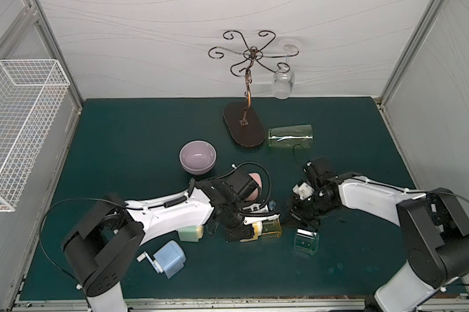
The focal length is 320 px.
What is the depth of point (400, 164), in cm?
107.5
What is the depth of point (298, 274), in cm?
83.7
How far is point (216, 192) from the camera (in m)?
0.659
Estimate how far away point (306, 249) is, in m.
0.875
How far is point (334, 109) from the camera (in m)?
1.220
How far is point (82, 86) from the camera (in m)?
1.231
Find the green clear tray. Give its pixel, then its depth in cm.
(306, 240), 89.6 cm
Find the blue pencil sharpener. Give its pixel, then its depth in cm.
(169, 260), 78.1 cm
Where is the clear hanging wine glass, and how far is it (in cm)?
(284, 81), 101.3 cm
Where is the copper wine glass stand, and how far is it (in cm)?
(242, 118), 113.5 cm
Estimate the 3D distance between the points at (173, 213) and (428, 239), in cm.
39.3
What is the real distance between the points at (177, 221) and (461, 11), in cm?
95.8
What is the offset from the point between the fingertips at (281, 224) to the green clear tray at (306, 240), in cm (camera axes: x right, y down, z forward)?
6.6, 4.2, -1.2
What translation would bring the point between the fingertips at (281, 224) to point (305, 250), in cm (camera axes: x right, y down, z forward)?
5.9, 6.2, -3.3
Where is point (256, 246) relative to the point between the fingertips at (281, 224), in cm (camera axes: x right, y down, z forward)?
-7.4, 5.2, -2.5
